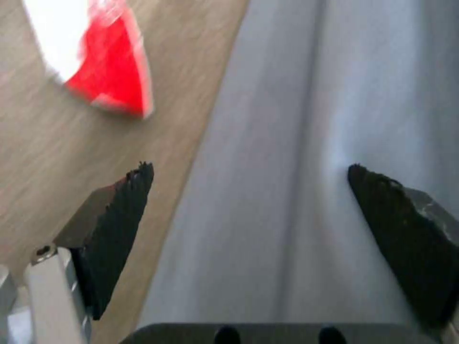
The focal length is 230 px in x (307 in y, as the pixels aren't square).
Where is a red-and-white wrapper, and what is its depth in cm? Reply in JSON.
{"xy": [90, 39], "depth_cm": 20.3}
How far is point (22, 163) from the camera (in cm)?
18.5
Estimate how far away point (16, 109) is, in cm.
18.6
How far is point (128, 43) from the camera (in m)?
0.219
